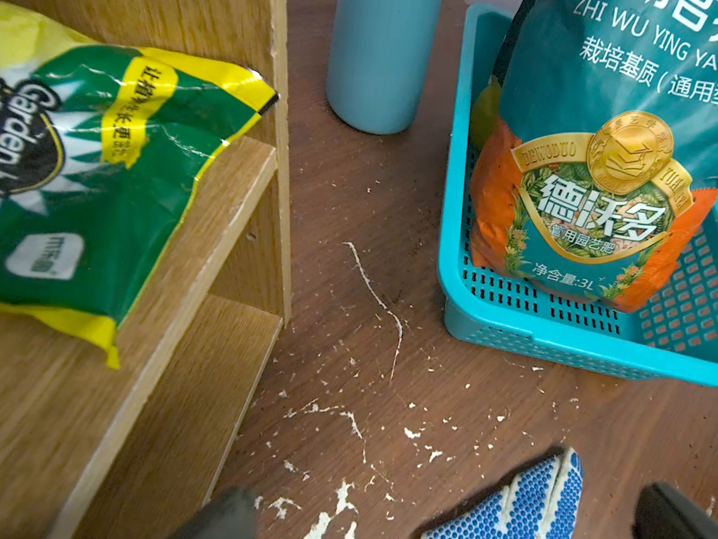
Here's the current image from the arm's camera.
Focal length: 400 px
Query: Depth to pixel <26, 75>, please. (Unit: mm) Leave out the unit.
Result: 131
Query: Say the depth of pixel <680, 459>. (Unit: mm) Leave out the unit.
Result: 306
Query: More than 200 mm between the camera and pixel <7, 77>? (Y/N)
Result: N
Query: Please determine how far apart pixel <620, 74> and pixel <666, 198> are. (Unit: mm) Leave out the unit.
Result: 90
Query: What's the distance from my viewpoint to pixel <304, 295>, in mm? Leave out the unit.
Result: 338
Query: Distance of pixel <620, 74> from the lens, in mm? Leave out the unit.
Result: 228
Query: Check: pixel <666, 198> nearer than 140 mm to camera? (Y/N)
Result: N
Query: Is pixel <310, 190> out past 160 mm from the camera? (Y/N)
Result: Y
